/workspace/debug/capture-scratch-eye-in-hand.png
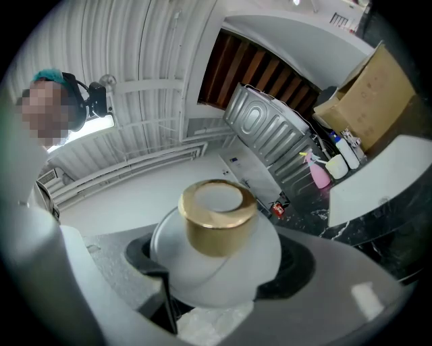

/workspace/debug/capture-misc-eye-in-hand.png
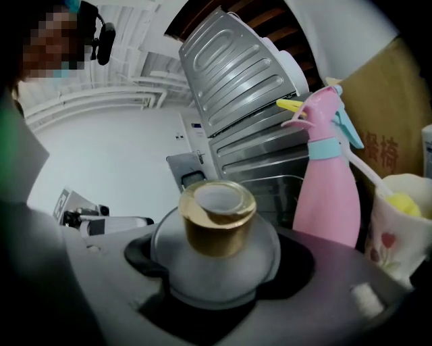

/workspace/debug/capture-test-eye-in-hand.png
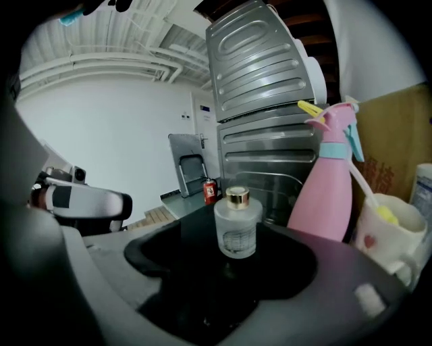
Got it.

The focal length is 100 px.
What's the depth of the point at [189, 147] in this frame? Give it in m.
1.83

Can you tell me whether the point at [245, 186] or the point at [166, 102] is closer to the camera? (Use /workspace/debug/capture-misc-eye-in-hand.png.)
point at [245, 186]

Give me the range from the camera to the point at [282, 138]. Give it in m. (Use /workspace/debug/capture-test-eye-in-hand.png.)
0.34

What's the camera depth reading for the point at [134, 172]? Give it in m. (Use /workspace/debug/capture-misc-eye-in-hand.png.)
1.39

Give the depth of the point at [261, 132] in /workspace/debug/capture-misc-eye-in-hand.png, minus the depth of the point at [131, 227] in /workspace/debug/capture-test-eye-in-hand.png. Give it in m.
-0.83

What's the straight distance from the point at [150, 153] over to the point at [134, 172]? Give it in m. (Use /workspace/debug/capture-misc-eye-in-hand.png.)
0.41

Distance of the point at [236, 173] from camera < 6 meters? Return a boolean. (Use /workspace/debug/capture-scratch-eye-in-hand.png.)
true

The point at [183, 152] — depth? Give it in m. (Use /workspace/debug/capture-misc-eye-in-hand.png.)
2.05

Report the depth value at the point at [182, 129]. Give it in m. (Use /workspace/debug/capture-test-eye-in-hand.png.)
1.88

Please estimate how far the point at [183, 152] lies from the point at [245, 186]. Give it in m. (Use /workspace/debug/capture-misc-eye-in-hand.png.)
1.83

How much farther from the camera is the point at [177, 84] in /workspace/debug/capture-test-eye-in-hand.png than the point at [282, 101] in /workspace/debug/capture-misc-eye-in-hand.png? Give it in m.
1.54

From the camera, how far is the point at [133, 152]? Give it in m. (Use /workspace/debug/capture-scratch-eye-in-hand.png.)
1.72

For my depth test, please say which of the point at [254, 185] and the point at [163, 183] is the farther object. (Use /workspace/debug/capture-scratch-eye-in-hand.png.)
point at [254, 185]

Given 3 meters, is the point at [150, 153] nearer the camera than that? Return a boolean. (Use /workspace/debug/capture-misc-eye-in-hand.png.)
true

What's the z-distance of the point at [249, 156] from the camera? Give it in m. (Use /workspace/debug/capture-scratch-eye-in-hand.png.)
3.39

